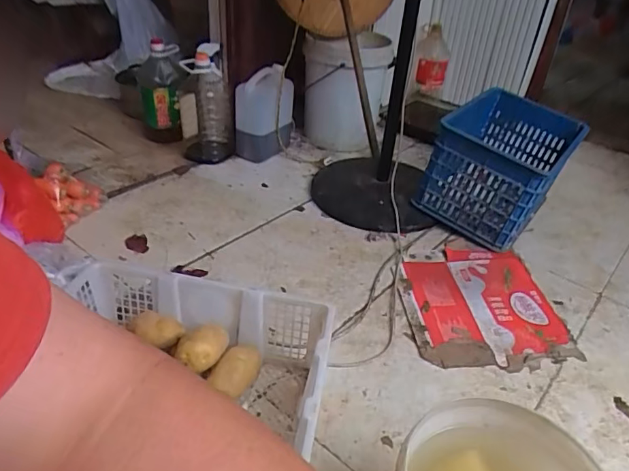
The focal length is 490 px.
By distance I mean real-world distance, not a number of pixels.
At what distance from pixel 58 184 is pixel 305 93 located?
82.6 centimetres

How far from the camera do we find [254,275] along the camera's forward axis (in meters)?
1.195

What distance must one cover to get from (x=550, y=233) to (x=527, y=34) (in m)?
1.132

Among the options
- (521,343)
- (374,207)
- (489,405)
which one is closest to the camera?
(489,405)

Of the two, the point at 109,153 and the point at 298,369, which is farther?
the point at 109,153

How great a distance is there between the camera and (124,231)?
1.223 m

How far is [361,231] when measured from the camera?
1.329 meters

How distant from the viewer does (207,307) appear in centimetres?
91.7

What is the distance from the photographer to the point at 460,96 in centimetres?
234.5

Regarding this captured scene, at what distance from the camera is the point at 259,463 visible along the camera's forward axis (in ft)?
0.762

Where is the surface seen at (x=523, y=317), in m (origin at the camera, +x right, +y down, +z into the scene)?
(0.472, 0.185, 1.112)

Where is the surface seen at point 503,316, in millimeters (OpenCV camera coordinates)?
(426, 182, 1112)

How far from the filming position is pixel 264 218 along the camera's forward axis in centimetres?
133.5

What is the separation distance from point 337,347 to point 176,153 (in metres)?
0.909

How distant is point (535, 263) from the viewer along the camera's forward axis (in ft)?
4.077

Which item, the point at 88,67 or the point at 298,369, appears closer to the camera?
the point at 298,369

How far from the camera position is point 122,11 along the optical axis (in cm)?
183.3

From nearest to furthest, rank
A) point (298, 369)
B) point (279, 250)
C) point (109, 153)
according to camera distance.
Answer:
point (298, 369) → point (279, 250) → point (109, 153)

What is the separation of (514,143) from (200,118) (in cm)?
97.6

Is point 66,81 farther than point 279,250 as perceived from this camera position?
Yes

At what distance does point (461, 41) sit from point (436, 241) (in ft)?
4.383

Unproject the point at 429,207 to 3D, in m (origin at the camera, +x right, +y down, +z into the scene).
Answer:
(0.317, -0.078, 1.365)

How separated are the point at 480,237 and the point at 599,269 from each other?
29.8cm
